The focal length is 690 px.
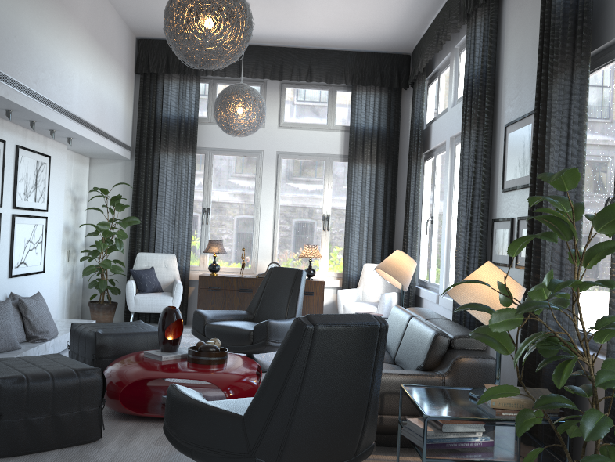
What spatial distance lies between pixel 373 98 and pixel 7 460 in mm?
6011

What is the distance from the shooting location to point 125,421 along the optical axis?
3.91 meters

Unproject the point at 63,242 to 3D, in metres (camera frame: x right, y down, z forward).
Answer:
(-2.58, 0.12, 7.36)

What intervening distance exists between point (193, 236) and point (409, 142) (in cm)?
274

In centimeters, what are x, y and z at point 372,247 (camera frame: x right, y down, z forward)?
(76, 19, 810)

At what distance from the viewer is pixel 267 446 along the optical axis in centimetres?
246

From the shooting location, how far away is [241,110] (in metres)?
6.45

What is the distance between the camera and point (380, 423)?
343cm

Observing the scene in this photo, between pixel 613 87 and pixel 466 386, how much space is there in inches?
63.9

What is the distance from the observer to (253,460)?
8.12 feet

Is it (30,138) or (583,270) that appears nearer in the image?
(583,270)

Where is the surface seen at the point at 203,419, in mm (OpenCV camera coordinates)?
(-395, 713, 2631)

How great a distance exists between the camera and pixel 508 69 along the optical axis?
15.8ft

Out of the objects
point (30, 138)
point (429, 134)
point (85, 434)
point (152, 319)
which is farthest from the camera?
point (152, 319)

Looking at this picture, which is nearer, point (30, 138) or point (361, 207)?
point (30, 138)

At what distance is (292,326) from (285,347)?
78mm

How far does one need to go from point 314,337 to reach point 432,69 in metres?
5.64

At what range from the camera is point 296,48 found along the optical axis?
317 inches

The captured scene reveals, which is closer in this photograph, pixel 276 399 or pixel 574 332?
pixel 276 399

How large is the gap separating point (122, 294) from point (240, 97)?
3020mm

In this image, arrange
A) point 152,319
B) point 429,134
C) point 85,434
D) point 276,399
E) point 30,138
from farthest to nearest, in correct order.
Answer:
point 152,319 > point 429,134 > point 30,138 > point 85,434 > point 276,399

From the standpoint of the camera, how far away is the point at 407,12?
6.68 meters

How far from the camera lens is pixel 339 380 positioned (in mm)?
2477
